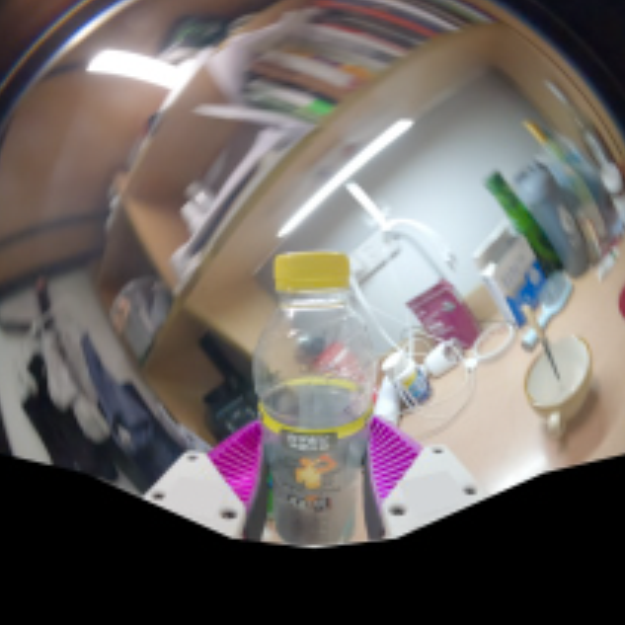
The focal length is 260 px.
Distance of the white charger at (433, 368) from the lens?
488 mm
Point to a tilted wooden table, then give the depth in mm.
(472, 383), 381 mm
